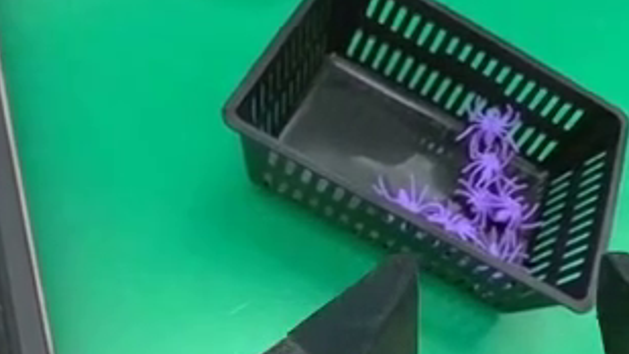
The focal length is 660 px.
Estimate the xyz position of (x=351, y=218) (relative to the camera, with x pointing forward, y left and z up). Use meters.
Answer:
(0.263, -0.015, -0.016)

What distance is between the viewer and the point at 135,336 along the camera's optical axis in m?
0.239

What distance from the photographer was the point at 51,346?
0.228 meters

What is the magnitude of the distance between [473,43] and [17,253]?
0.192 meters

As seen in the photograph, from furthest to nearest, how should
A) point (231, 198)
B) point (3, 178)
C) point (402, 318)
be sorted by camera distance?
point (231, 198) → point (3, 178) → point (402, 318)

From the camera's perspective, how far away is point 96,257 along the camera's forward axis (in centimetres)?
25.0

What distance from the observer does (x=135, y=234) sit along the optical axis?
257mm

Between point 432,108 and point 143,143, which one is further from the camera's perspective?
point 432,108

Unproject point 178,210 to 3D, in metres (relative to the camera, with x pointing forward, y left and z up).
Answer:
(0.267, 0.050, -0.013)

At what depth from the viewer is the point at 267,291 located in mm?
258

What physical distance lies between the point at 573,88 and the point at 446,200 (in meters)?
0.077

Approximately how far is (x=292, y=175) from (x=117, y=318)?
0.076 m

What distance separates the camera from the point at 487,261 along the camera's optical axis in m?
0.238

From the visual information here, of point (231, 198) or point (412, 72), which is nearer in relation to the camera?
point (231, 198)

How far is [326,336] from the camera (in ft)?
0.251

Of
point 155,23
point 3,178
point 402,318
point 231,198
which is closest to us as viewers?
point 402,318

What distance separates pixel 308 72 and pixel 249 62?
0.092 feet

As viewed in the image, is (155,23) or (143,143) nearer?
(143,143)

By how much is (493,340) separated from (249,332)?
0.102m

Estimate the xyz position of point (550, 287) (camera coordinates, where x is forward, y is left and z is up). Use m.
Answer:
(0.236, -0.088, -0.042)

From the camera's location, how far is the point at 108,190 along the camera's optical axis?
0.864 feet

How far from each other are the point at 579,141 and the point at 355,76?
11.2 centimetres

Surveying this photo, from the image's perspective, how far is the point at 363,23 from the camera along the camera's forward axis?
0.304m
